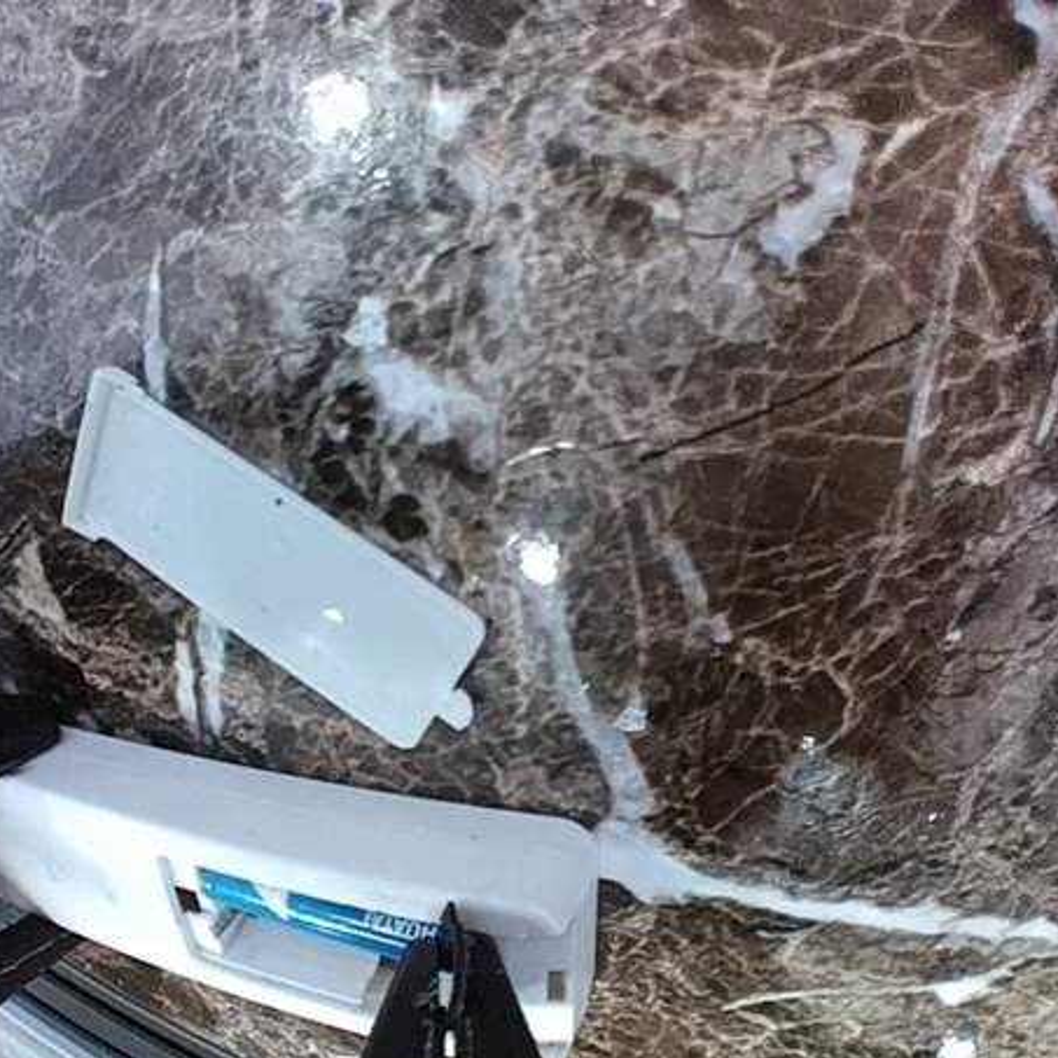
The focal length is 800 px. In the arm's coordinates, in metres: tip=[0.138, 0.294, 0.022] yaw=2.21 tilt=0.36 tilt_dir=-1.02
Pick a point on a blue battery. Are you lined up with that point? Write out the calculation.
Blue battery: at (377, 933)
Spot straight below the gripper: (495, 869)
Offset right in the picture ≈ -0.011 m
Offset up in the picture ≈ 0.001 m
Picture right, in the arm's axes = (cos(yaw), sin(yaw)) = (cos(2.21), sin(2.21)) = (-0.597, 0.803)
Picture up, in the arm's axes = (-sin(yaw), cos(yaw)) = (-0.803, -0.597)
Move = offset right * picture right + offset up * picture up = -0.011 * (-0.597, 0.803) + 0.001 * (-0.803, -0.597) = (0.006, -0.009) m
Goal = tip + move = (0.138, 0.294) + (0.006, -0.009) = (0.144, 0.285) m
Distance to move = sqrt(0.006^2 + (-0.009)^2) = 0.011 m
Lined up (within 0.02 m)? 0.011 < 0.02, so yes
